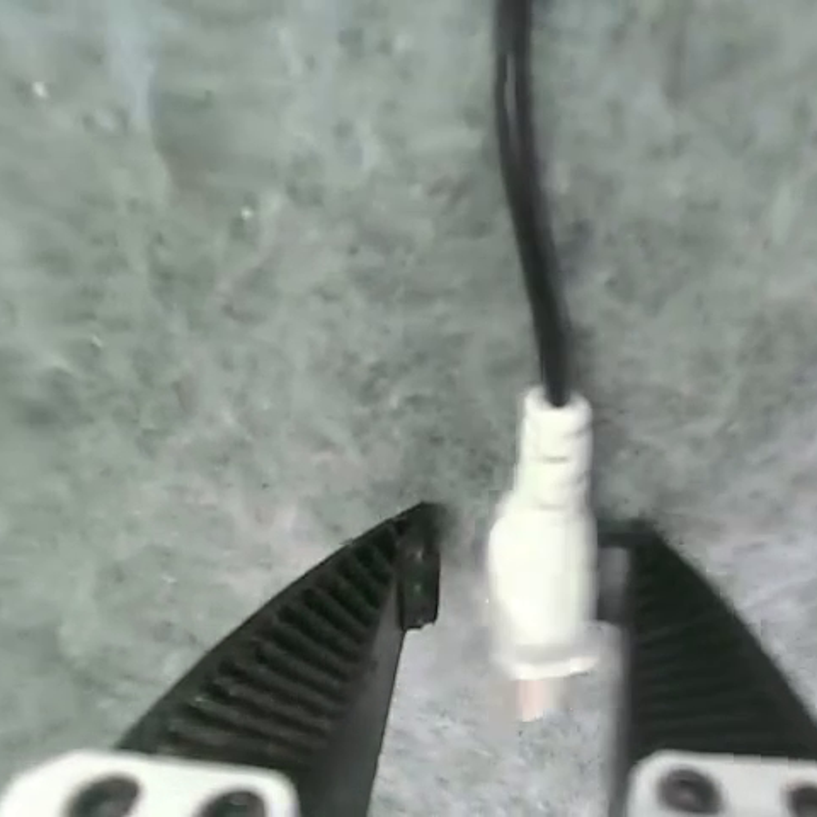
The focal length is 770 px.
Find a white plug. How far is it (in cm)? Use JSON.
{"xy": [543, 548], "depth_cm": 11.4}
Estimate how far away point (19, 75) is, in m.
0.083
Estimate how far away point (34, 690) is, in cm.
14.2
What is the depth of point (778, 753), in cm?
8.3
